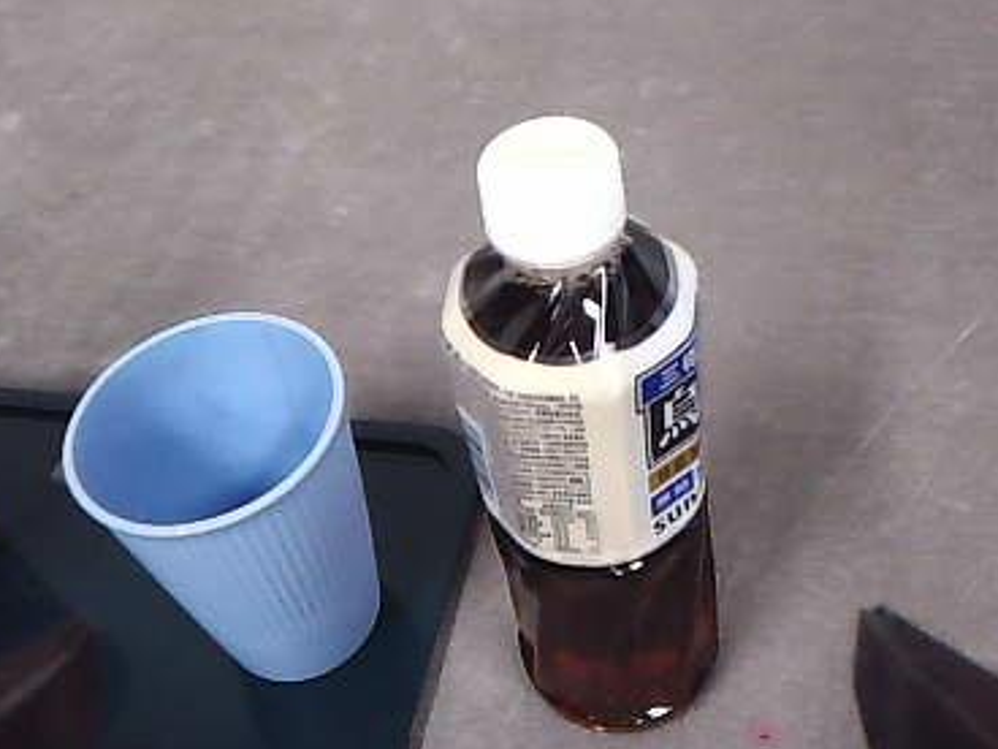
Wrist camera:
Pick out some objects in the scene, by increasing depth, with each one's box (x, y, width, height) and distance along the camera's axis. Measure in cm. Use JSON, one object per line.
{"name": "white bottle cap", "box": [477, 117, 149, 152], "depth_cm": 25.2}
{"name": "brown bottle", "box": [445, 117, 271, 613], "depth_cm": 26.5}
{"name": "blue plastic cup", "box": [62, 312, 318, 369], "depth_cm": 40.8}

